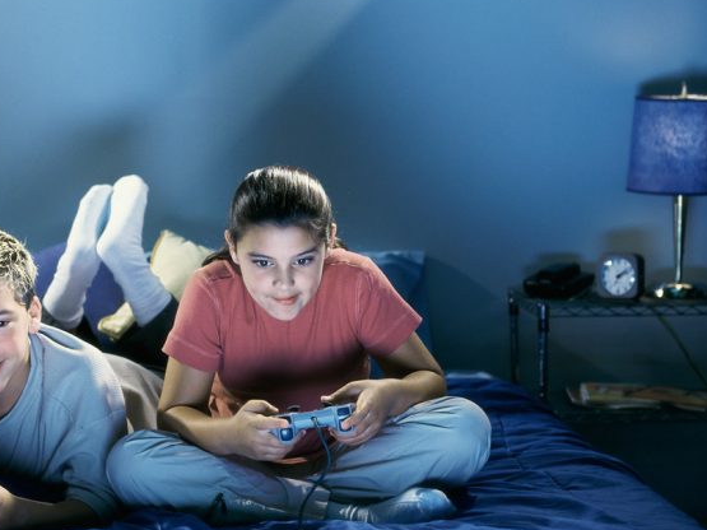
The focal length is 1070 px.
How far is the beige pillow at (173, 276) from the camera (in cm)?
270.7
